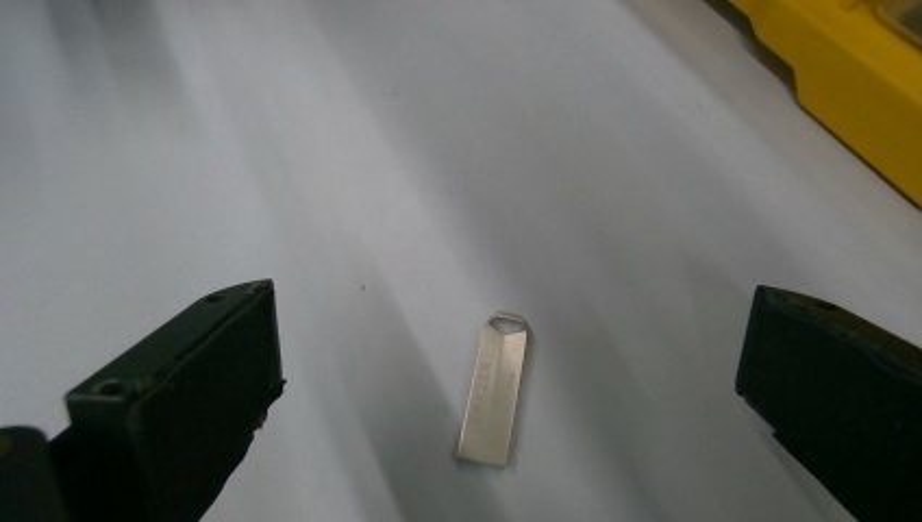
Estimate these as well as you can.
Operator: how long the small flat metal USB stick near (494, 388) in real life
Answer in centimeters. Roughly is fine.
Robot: ~4 centimeters
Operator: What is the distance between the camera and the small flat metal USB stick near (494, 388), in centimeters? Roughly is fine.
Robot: ~12 centimeters
